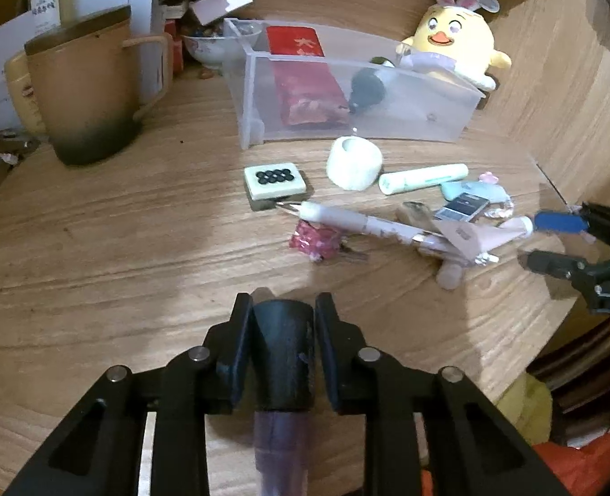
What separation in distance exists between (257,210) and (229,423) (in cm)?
12.0

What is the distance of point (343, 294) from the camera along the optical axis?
145 millimetres

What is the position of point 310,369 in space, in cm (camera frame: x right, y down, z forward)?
(0.3, 4.6, 9.9)

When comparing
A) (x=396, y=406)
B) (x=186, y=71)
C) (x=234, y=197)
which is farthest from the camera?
(x=186, y=71)

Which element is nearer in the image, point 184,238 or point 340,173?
point 184,238

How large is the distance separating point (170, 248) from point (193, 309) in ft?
0.130

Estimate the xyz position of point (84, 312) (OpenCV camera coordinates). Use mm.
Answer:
(-114, 36, 108)

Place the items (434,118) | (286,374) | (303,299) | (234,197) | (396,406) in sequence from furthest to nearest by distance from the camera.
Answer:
(434,118) → (234,197) → (303,299) → (286,374) → (396,406)

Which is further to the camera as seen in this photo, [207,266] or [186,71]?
[186,71]

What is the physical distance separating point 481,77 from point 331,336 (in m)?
0.451

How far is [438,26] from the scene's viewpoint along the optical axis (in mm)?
305

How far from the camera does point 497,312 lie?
0.154 metres

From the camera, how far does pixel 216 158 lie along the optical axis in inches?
7.48

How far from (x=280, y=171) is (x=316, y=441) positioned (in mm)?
150

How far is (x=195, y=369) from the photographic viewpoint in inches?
2.70

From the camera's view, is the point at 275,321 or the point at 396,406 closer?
the point at 396,406

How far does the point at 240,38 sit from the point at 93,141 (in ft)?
0.446

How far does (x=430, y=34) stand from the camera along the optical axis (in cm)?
32.1

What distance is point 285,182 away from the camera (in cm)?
16.4

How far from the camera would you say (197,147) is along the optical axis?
19.5 centimetres

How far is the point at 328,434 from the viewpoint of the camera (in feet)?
0.335

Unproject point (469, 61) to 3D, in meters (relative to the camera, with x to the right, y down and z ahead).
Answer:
(0.266, -0.284, 0.302)

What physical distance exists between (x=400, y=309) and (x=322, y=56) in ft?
0.790
